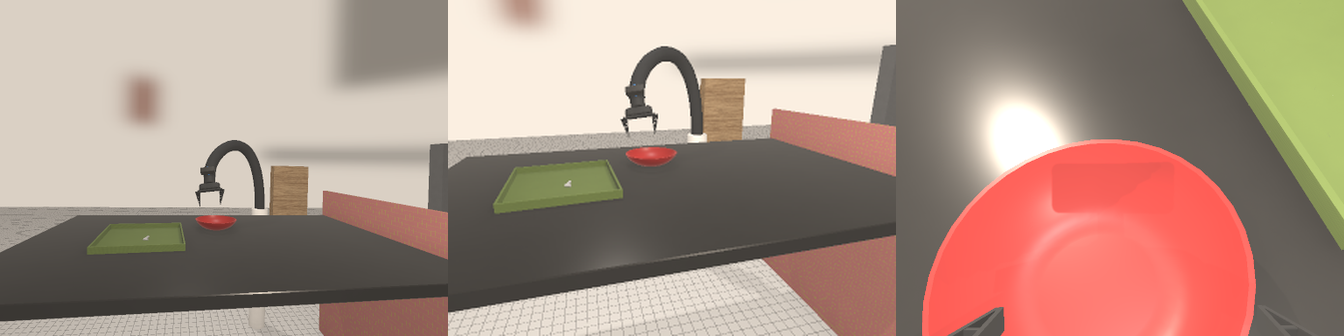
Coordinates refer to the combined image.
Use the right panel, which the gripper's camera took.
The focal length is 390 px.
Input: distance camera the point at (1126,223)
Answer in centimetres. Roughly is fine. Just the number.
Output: 24
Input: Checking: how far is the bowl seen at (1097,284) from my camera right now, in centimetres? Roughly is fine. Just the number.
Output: 22
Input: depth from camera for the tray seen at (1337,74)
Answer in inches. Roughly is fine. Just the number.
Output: 11
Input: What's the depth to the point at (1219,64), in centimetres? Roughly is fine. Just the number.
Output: 32
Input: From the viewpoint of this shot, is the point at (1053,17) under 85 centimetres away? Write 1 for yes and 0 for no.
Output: 1
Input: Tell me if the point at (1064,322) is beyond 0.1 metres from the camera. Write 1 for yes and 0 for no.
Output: 1
